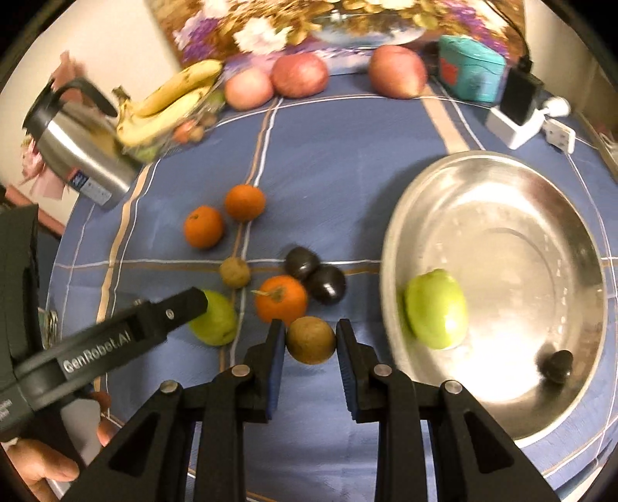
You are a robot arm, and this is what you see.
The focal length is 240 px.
**Would pushing the green fruit at column 436, row 309 to the left, as seen from the camera, move it toward the dark round fruit at column 325, row 285?**
yes

**If the gripper is at the image centre, which way, right or left, must it move in the image to reach the steel bowl at column 481, row 216?**
right

**Drawing a vertical line through the green fruit at column 436, row 309, how many of the dark round fruit at column 325, row 285 and the green fruit at column 436, row 309 lie strictly to its right in the picture: none or one?**
none

